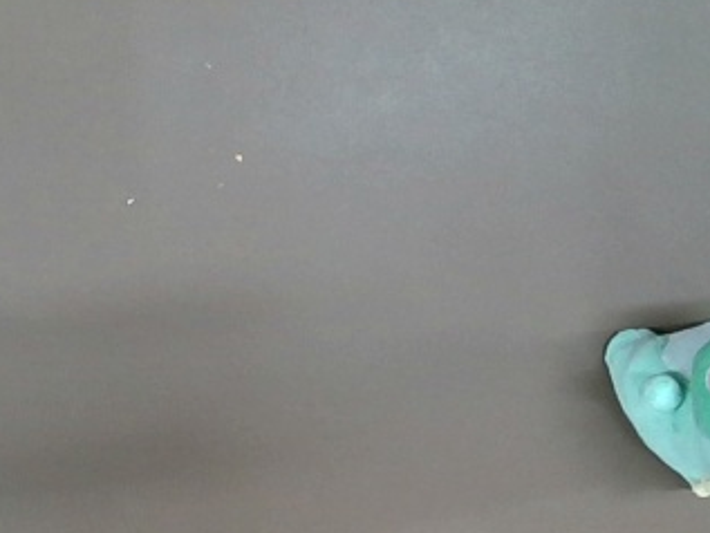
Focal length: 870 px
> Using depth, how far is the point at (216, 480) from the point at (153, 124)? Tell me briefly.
It comes to 25.6 cm.
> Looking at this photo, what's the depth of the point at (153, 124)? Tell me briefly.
That's 58.9 cm.
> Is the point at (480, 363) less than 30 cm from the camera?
no
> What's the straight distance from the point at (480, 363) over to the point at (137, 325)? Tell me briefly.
~24.5 cm
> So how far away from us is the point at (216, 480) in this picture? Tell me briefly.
Around 62.0 cm.
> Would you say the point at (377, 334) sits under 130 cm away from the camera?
yes
